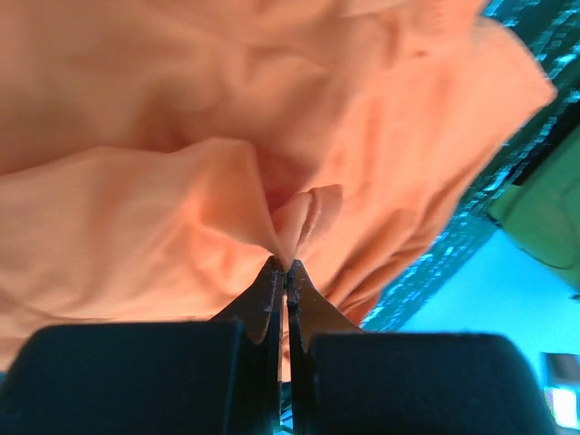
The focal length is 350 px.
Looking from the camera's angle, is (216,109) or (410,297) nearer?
(216,109)

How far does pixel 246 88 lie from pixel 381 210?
0.18m

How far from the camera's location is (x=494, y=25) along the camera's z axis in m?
0.23

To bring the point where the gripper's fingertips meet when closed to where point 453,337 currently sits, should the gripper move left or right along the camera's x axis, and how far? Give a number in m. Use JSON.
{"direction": "right", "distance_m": 0.017}

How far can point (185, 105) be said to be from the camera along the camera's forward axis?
0.455 ft

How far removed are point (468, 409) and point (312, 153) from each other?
0.15 metres

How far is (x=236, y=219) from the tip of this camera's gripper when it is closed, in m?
0.03

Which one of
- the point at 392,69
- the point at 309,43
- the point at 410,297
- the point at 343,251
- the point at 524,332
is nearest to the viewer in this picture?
the point at 309,43

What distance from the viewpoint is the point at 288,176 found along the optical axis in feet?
0.59

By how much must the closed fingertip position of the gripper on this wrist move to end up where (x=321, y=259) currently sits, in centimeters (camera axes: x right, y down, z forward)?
(2.7, 1.3, 14.4)

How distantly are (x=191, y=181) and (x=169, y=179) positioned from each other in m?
0.01

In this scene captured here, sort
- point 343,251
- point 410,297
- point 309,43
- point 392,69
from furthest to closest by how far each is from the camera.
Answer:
point 410,297
point 343,251
point 392,69
point 309,43

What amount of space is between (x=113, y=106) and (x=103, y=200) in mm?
34

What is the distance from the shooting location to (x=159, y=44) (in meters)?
0.12

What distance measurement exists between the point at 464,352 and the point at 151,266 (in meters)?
0.15

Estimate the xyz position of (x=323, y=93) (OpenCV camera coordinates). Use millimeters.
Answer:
(14, -55, 152)

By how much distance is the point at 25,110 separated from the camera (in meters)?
0.11

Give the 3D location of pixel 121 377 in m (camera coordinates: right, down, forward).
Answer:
(-0.015, 0.014, 0.031)

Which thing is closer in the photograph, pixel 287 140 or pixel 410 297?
pixel 287 140

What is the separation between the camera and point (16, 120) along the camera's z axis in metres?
0.11

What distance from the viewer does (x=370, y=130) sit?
8.27 inches

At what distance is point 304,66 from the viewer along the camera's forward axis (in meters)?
0.15

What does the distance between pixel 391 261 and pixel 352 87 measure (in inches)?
9.75

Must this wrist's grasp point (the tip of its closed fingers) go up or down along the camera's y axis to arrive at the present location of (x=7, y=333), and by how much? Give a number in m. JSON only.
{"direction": "down", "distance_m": 0.024}

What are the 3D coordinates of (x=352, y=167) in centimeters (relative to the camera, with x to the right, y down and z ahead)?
(3.8, -3.4, 22.2)

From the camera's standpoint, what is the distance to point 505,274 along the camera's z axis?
0.71 meters

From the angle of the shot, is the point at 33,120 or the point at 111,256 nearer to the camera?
the point at 33,120
